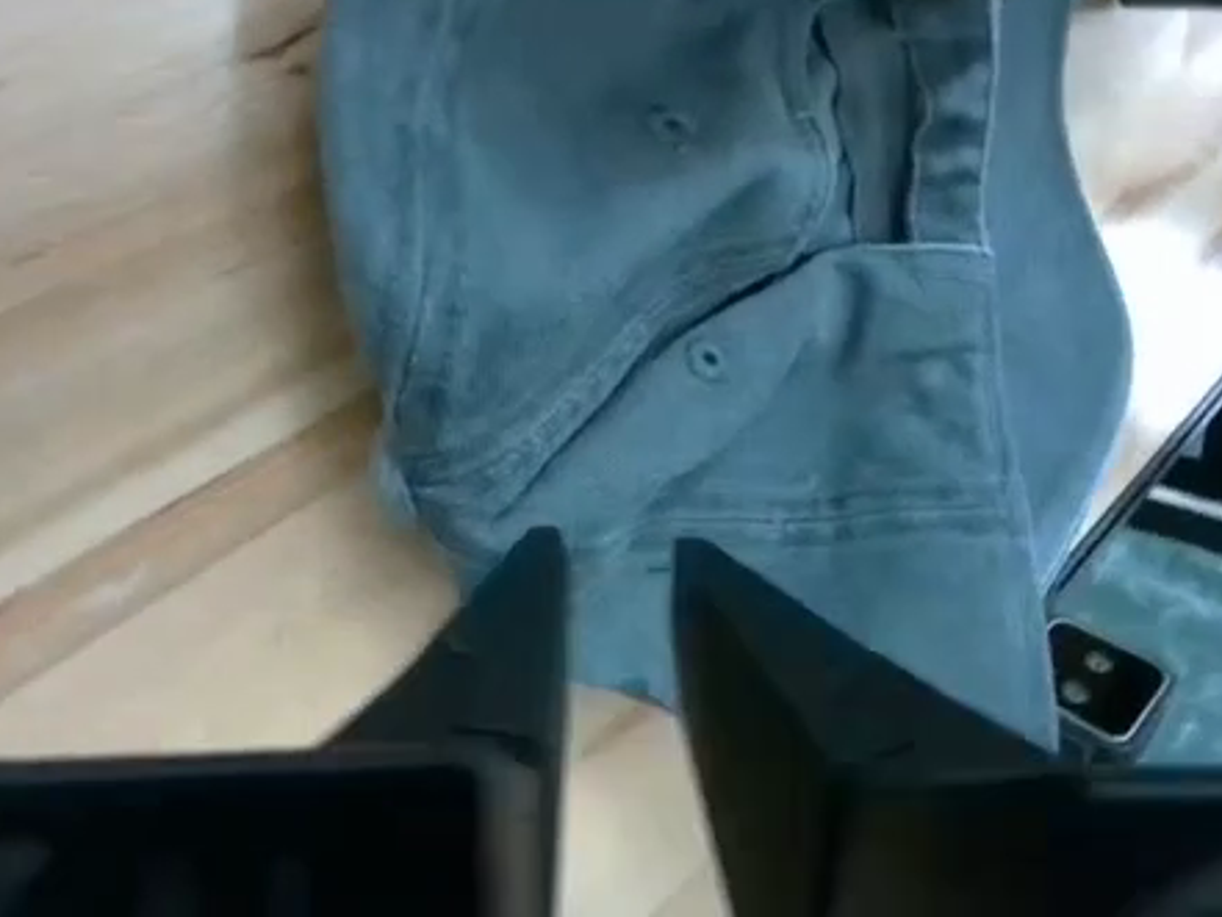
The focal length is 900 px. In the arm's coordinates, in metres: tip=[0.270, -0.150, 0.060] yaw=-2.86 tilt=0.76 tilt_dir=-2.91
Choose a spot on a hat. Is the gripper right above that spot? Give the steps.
Hat: at (699, 206)
Spot straight below the gripper: (453, 482)
Offset right in the picture ≈ 0.052 m
Offset up in the picture ≈ 0.037 m
Picture right, in the arm's axes = (cos(yaw), sin(yaw)) = (cos(-2.86), sin(-2.86)) = (-0.961, -0.278)
Picture up, in the arm's axes = (-sin(yaw), cos(yaw)) = (0.278, -0.961)
Move = offset right * picture right + offset up * picture up = 0.052 * (-0.961, -0.278) + 0.037 * (0.278, -0.961) = (-0.040, -0.050) m
New position = tip + move = (0.270, -0.150) + (-0.040, -0.050) = (0.230, -0.200) m
Length of the move = sqrt((-0.040)^2 + (-0.050)^2) = 0.064 m
Lined up (within 0.02 m)? 0.064 >= 0.02, so no
